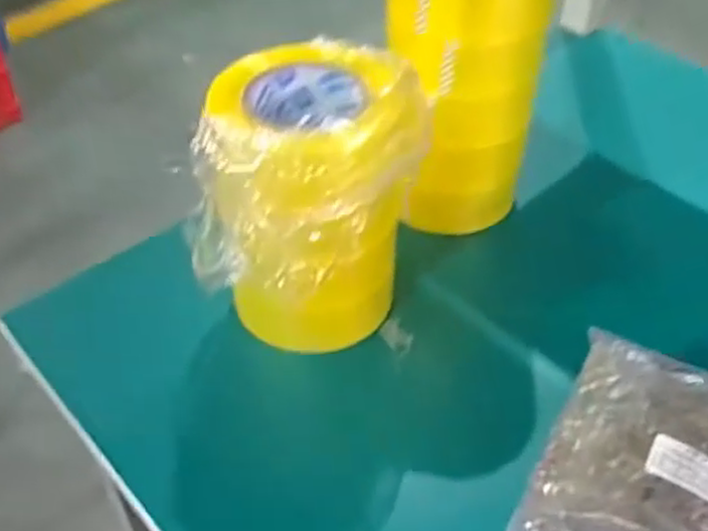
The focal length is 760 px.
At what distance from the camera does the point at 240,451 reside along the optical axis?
1.770 feet

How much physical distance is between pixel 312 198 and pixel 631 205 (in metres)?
0.378

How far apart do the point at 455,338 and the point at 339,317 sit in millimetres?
98

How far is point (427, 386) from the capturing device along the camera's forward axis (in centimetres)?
58.8

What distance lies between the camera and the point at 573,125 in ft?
2.756

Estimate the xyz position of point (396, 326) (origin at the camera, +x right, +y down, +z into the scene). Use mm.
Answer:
(35, 50, 623)

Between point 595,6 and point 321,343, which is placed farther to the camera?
point 595,6

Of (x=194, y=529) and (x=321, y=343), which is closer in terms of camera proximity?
(x=194, y=529)

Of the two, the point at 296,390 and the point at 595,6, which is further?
the point at 595,6

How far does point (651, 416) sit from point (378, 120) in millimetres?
271

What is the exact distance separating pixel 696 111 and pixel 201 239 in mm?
650

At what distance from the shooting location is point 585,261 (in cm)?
68.3

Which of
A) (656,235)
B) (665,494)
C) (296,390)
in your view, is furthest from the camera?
(656,235)

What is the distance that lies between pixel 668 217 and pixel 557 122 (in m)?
0.200

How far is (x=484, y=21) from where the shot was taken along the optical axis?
587mm

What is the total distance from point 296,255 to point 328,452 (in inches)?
5.98

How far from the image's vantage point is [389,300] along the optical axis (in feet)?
2.064

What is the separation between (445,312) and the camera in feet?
2.080

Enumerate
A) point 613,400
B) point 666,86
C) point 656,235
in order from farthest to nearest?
point 666,86 > point 656,235 > point 613,400

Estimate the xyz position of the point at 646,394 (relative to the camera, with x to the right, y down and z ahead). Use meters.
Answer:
(0.204, 0.090, 0.529)

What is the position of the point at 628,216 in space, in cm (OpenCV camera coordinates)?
(25.6, -4.6, 71.0)

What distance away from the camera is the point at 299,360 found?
599mm

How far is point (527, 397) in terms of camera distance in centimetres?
57.7
